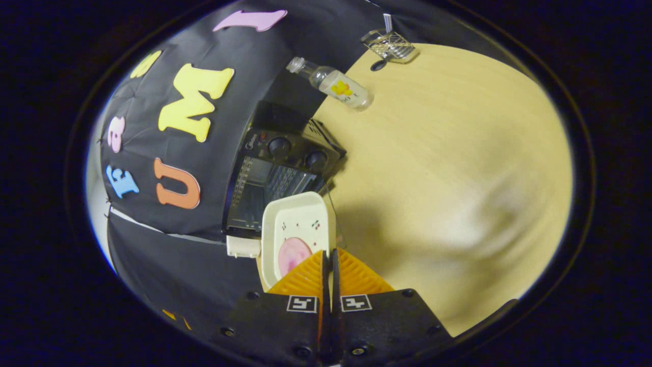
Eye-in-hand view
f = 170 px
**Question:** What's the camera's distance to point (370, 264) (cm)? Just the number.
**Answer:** 22.7

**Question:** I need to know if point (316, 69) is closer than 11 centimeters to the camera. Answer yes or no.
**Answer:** No.

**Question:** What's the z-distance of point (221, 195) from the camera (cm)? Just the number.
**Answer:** 74.8

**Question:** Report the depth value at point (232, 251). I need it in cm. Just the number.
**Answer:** 55.9

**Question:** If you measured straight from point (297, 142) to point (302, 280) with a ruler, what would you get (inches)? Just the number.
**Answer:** 9.0

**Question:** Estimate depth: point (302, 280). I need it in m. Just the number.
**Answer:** 0.092

